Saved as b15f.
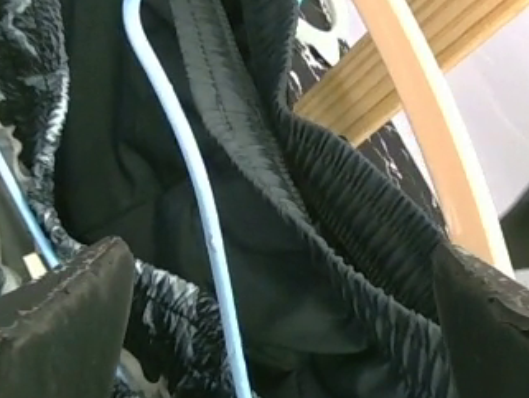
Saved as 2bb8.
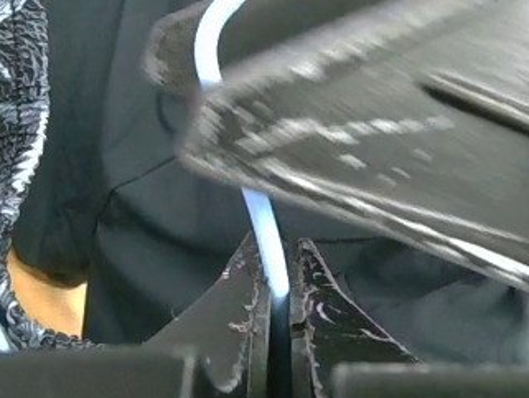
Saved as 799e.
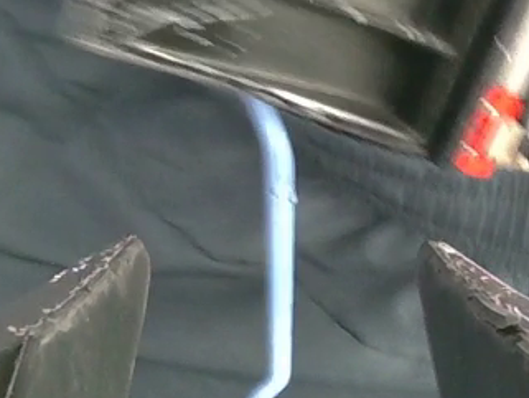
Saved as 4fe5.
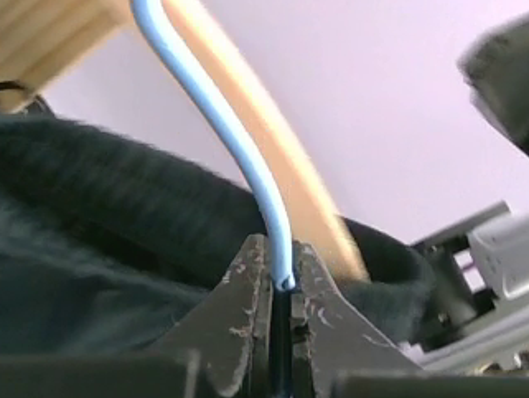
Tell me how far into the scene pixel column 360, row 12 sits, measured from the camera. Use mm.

approximately 750 millimeters

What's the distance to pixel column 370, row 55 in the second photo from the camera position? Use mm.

approximately 84 millimeters

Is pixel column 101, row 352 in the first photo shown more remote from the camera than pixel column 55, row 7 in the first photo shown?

no

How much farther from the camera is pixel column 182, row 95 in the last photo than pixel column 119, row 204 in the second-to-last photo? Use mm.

559 millimeters

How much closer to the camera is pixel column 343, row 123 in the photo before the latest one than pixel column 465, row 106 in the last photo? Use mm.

622 millimeters

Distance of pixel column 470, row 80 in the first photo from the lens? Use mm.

approximately 916 millimeters

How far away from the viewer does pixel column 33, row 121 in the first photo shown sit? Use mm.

approximately 261 millimeters

